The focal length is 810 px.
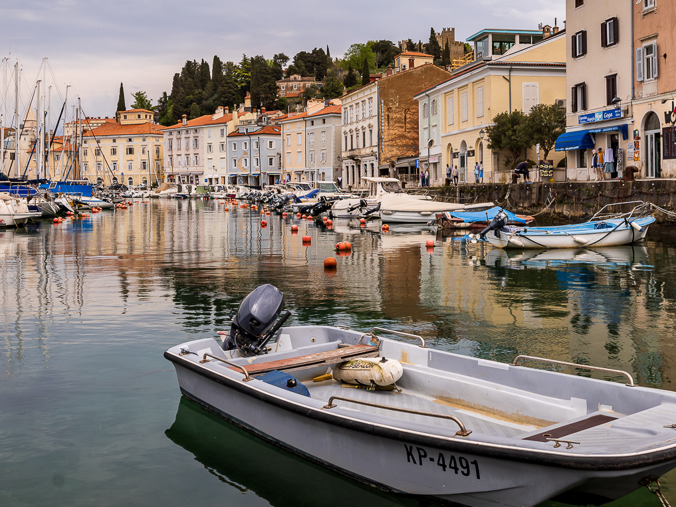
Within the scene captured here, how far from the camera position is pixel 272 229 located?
45.2 m

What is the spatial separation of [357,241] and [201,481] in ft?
94.4

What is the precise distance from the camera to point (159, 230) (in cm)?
4463

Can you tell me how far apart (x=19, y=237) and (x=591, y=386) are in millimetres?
37452

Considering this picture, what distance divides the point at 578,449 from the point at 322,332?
512 centimetres

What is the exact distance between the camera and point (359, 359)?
8654 millimetres

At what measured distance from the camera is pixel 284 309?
10105 mm

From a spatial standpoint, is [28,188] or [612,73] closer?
[612,73]

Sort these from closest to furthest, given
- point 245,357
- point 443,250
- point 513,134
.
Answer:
point 245,357, point 443,250, point 513,134

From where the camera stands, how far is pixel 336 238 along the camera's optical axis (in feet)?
124

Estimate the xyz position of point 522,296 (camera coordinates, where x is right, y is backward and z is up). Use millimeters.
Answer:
(4300, -18755, -991)

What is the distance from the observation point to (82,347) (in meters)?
13.3

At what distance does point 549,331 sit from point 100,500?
9228 millimetres

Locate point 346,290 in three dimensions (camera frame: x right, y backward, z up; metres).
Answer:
(0.22, -20.04, -0.92)

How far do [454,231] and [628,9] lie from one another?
1329cm

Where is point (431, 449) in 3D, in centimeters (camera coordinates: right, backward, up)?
(70, -602, -147)

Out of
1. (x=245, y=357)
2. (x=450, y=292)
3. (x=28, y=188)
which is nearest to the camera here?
(x=245, y=357)

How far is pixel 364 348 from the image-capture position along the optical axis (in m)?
8.92

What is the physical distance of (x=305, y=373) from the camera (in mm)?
8917

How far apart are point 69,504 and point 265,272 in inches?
689

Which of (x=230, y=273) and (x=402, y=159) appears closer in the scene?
(x=230, y=273)

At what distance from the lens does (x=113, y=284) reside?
21.5 meters

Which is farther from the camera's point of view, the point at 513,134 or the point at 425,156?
the point at 425,156
